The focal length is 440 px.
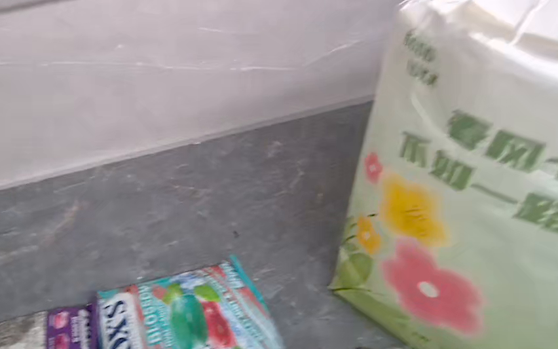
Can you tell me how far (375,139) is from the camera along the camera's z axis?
1.090 feet

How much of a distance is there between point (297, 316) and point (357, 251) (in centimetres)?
8.4

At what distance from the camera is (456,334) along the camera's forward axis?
0.361 metres

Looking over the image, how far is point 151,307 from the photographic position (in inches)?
14.68

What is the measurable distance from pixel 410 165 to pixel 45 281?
351mm

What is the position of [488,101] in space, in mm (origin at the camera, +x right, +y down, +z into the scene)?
(102, -37, 262)

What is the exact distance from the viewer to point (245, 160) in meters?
0.587

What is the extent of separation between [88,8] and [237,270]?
1.079 feet

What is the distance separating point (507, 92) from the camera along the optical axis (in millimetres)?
254

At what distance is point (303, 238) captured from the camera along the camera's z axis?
497 mm

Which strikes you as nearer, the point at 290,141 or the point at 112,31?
the point at 112,31

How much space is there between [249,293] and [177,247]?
0.104m

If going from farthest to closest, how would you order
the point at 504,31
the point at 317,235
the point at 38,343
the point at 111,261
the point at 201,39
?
1. the point at 201,39
2. the point at 317,235
3. the point at 111,261
4. the point at 38,343
5. the point at 504,31

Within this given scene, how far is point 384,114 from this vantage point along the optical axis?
0.317 meters

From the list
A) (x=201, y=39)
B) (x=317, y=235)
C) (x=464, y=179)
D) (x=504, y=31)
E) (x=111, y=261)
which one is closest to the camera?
(x=504, y=31)

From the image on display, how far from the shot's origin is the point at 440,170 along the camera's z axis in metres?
0.301

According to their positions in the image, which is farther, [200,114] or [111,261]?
[200,114]

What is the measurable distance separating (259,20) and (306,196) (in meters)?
0.229

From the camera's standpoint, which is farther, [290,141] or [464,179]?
[290,141]

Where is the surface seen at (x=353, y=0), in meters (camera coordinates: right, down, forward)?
(0.098, -0.230, 0.649)

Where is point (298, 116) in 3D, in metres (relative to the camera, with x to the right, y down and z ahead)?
(0.024, -0.086, 0.703)

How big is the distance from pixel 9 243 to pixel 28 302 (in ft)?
0.288

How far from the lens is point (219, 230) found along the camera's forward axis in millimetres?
494
